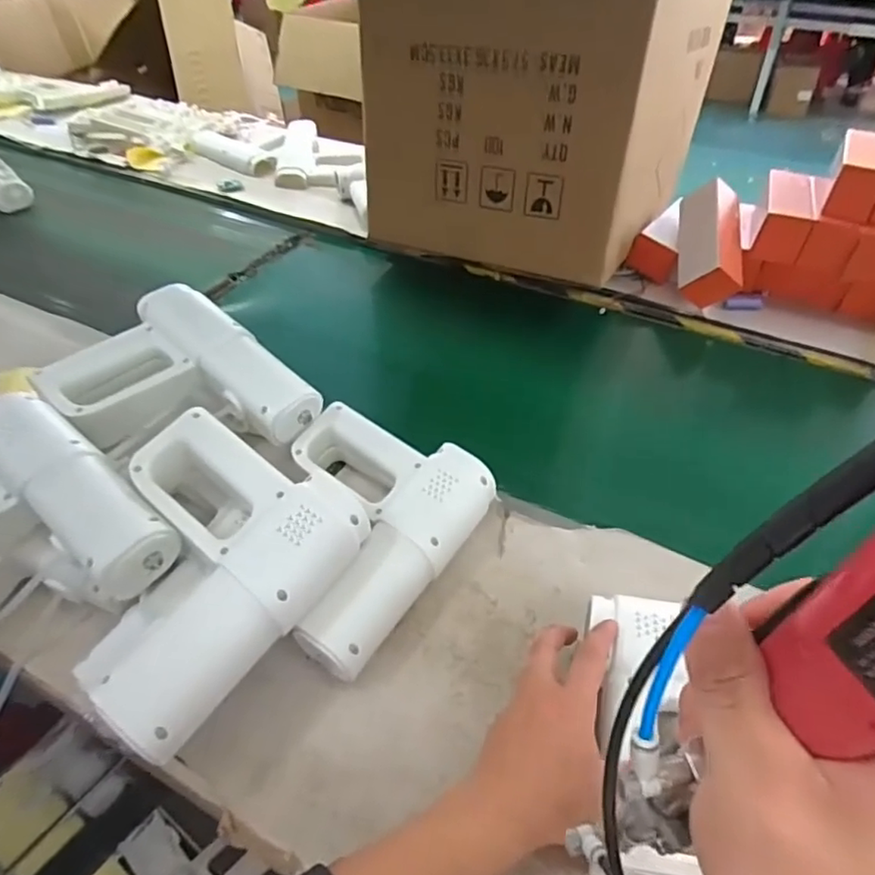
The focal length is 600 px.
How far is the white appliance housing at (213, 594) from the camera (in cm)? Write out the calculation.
Opposite edges: (336, 481), (107, 726)
Real size ≈ 25.0 cm
Size in pixels = √((336 − 107)² + (726 − 481)²) = 335 px
Depth = focal length × real size ÷ size in pixels = 600 × 25.0 ÷ 335 = 44.8 cm
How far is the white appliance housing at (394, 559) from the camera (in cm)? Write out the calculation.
Opposite edges: (465, 450), (303, 650)
Real size ≈ 22.9 cm
Size in pixels = √((465 − 303)² + (650 − 450)²) = 257 px
Depth = focal length × real size ÷ size in pixels = 600 × 22.9 ÷ 257 = 53.5 cm
